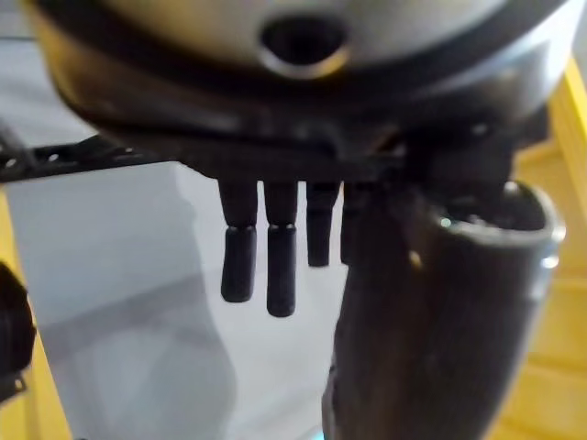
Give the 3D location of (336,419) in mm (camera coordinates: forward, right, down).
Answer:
(81, 9, 54)

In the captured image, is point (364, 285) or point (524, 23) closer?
point (524, 23)

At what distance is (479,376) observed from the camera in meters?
0.049

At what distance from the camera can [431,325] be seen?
53 millimetres

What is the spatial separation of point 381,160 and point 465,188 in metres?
0.017

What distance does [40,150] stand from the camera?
476mm

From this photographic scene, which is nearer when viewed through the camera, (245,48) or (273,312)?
(245,48)

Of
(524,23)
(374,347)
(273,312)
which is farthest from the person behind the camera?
(273,312)

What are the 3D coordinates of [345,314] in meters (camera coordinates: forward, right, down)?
(0.071, 0.010, 0.021)

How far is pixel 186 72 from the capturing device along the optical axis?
0.141ft

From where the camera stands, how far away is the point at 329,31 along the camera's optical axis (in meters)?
0.042

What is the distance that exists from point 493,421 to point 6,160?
0.659m

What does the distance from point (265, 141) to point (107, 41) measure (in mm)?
27

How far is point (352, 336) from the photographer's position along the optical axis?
0.225 feet

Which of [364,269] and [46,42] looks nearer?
[46,42]

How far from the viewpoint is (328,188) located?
0.136 meters

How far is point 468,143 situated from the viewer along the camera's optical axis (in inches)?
2.02

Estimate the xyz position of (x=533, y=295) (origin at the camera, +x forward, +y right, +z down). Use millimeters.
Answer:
(42, 35, 9)

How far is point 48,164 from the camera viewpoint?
0.481m

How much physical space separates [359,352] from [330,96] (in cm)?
5.7

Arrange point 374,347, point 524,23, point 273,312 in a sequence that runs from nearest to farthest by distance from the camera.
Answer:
point 524,23 → point 374,347 → point 273,312

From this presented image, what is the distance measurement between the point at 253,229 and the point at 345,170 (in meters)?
0.093

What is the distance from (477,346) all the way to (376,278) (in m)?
0.022
